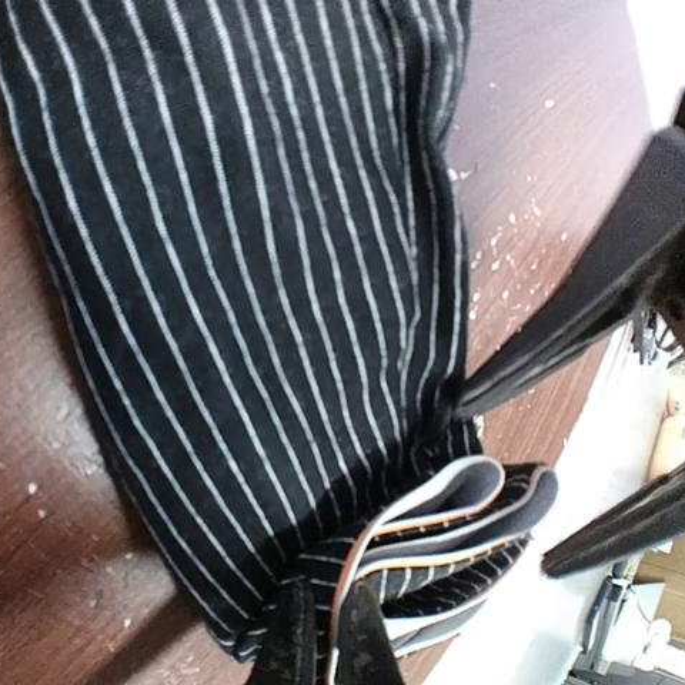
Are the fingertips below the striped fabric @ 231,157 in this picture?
Yes
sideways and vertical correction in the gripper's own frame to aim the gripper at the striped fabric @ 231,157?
Left 17 mm / up 85 mm
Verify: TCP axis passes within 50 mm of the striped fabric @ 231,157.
No
